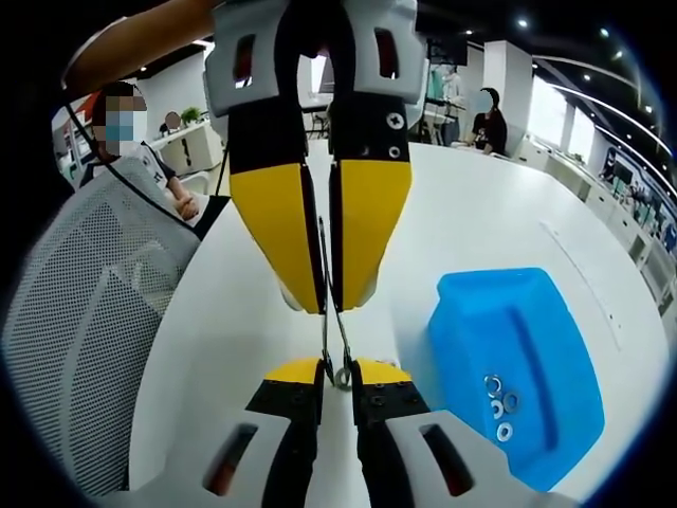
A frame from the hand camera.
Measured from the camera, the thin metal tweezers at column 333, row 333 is 0.17 m away.
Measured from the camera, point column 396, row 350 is 0.15 m away.
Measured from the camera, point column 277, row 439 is 0.05 m away.
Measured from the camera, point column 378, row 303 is 0.19 m away.
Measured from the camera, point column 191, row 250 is 0.24 m away.
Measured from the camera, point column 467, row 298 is 0.15 m away.
